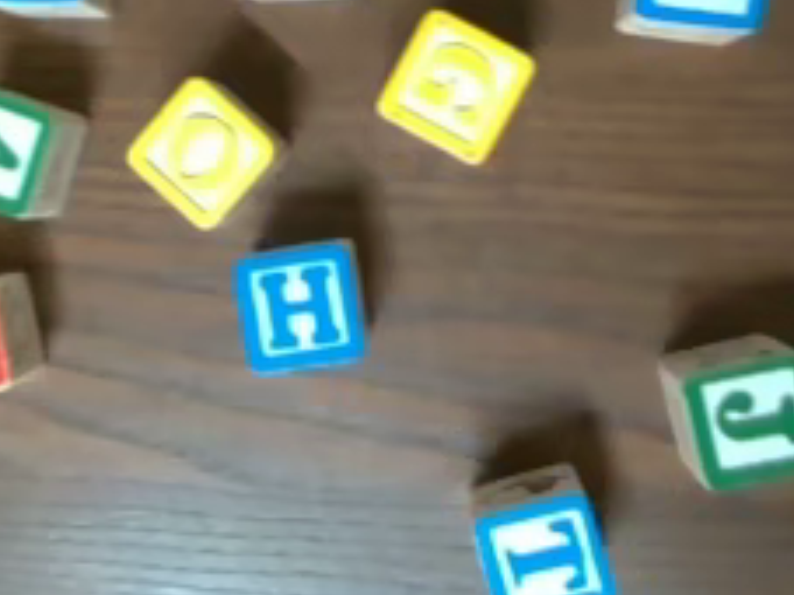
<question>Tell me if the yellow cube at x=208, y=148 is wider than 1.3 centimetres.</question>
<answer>Yes</answer>
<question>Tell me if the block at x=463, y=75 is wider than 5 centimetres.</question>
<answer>No</answer>
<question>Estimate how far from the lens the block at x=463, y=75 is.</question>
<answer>Approximately 28.6 centimetres</answer>
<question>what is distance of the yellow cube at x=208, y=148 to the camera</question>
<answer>Approximately 29.8 centimetres</answer>
